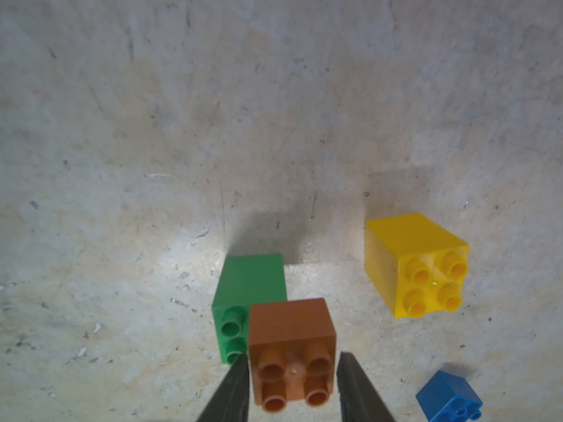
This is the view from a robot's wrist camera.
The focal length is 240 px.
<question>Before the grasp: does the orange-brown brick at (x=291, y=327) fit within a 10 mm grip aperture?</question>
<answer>no</answer>
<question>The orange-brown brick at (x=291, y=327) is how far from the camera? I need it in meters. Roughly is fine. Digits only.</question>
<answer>0.09</answer>
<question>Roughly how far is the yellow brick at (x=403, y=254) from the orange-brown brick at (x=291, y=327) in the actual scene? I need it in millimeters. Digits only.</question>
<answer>55</answer>
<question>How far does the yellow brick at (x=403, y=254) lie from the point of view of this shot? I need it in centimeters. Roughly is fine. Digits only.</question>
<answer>10</answer>
